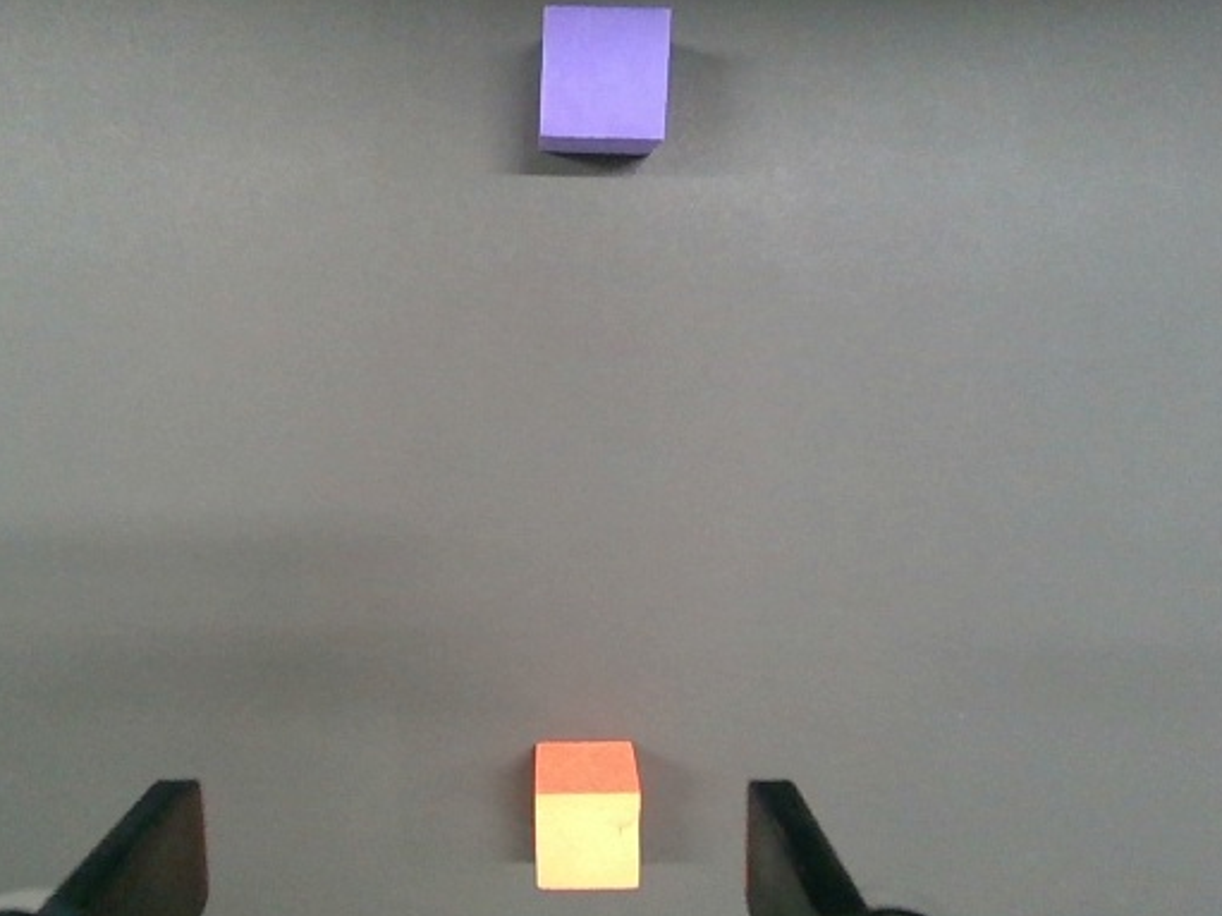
Prompt: The gripper's maximum opening is 0.03 meters. Is the orange block @ [584, 780] narrow enough to go between the fingers? Write 1 for yes and 0 for no.
Response: 0

Prompt: Direction in the image for moving the purple block @ [603, 53] to the orange block @ [584, 780]? Answer up or down.
Response: down

